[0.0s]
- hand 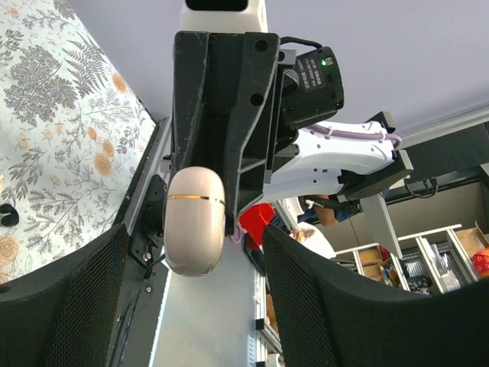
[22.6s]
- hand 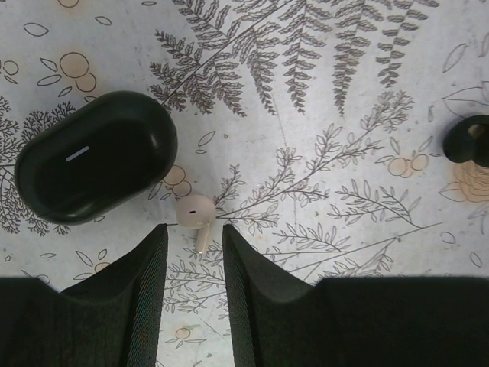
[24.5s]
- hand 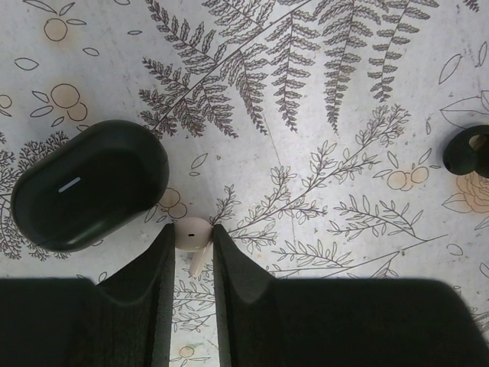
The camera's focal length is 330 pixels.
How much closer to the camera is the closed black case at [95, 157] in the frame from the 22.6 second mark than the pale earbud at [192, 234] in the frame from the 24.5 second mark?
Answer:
0.028 m
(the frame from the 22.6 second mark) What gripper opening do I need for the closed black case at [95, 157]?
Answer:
0.038 m
